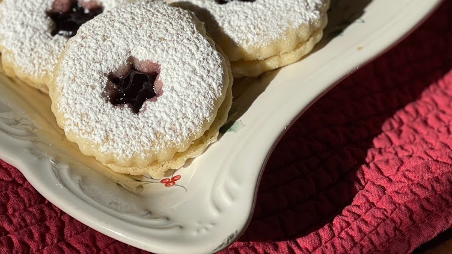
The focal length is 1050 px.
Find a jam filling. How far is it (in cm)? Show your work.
Pixel: (72, 15)
Edges: (53, 21), (101, 5)
Size in pixels = √((101 − 53)² + (21 − 5)²) = 51 px
Actual size ≈ 1.9 cm
Depth = focal length × actual size ÷ size in pixels = 1050 × 1.9 ÷ 51 = 39.1 cm
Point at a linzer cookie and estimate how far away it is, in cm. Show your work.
Pixel: (141, 88)
Edges: (50, 95), (230, 81)
Size in pixels = √((230 − 50)² + (95 − 81)²) = 181 px
Actual size ≈ 6.3 cm
Depth = focal length × actual size ÷ size in pixels = 1050 × 6.3 ÷ 181 = 36.5 cm
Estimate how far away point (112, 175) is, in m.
0.362
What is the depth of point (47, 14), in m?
0.397
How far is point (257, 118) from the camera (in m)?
0.362
